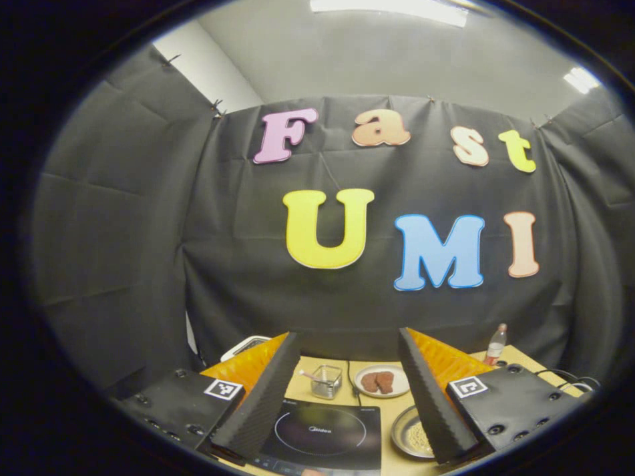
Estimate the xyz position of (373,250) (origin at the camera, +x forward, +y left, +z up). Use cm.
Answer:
(76.3, -20.5, -5.0)

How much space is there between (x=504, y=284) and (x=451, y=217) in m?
0.411

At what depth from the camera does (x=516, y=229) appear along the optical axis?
2.028 ft

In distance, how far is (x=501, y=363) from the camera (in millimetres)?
440

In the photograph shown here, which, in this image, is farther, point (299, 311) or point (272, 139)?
point (272, 139)

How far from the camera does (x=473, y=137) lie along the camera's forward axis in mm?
722

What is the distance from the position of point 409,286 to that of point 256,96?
9.467 ft

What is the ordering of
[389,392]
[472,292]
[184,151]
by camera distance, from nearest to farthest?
[389,392]
[472,292]
[184,151]

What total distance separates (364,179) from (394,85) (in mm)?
2021

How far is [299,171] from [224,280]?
2.025ft

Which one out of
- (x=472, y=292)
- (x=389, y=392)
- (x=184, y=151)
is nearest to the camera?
(x=389, y=392)

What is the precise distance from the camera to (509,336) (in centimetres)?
56.7

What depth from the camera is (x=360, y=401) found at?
1.514 feet

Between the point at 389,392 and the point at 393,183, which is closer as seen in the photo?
the point at 389,392

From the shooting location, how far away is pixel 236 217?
2.877 ft

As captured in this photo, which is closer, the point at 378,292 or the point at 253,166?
the point at 378,292

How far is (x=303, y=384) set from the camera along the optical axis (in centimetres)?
59.0

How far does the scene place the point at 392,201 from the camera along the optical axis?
0.769m

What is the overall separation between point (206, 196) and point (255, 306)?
599 mm

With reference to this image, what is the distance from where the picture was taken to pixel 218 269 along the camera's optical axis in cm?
85.3

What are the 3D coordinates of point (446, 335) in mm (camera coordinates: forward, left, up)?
(670, -512, -457)

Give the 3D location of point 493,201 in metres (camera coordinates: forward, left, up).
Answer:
(0.663, -0.730, 0.183)

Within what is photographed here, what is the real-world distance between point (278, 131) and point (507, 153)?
1167mm
